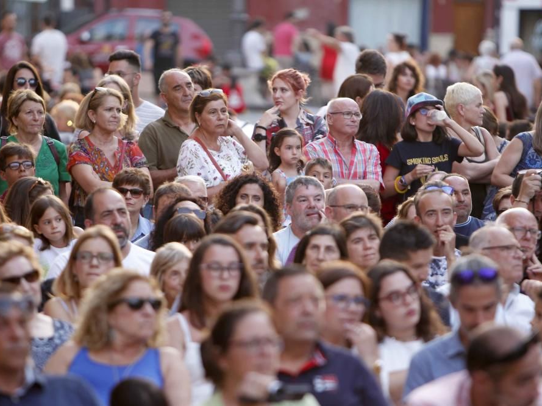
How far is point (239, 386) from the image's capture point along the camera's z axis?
8.89 m

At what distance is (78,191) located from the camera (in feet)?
59.2

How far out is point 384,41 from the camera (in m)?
68.4

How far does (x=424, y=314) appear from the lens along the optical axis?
11.6m

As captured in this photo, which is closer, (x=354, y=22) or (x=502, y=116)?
(x=502, y=116)

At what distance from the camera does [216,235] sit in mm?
11556

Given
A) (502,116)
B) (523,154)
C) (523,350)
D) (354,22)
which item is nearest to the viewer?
(523,350)

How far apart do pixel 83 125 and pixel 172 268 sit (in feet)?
17.1

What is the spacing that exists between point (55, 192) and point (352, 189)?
3496mm

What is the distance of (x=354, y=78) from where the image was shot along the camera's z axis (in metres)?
20.4

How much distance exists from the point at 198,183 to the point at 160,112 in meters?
4.47

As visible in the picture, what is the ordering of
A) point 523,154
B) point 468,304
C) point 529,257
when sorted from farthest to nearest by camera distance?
point 523,154 > point 529,257 > point 468,304

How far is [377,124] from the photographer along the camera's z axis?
19.5 m

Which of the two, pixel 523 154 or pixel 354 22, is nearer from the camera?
pixel 523 154

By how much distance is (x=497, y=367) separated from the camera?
8841mm

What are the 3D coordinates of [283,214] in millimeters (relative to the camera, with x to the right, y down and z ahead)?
(89, 84, 17125)

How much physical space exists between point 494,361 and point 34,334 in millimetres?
3241

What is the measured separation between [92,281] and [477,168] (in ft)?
25.0

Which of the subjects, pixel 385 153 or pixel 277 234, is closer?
pixel 277 234

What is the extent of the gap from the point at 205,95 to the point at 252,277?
22.0ft

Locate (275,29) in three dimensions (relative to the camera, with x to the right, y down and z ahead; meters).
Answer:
(0.11, -4.36, 59.06)

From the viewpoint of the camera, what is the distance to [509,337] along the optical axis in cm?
893

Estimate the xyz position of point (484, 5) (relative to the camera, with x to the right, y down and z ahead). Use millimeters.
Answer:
(5941, -5501, 65358)
